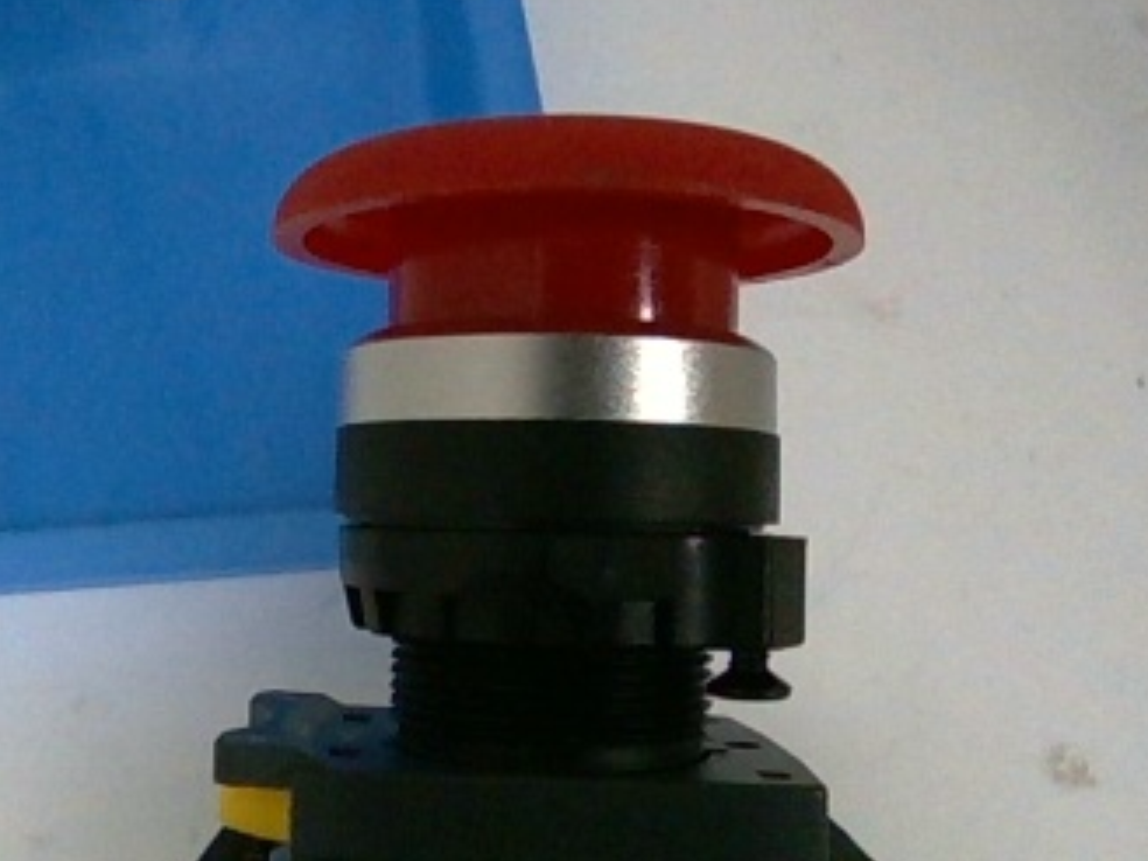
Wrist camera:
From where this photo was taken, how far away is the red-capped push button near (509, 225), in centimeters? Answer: Approximately 7.9 cm.
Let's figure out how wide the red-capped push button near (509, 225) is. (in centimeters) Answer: Close to 1.2 cm.
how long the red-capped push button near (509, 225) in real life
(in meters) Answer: Around 0.034 m long.
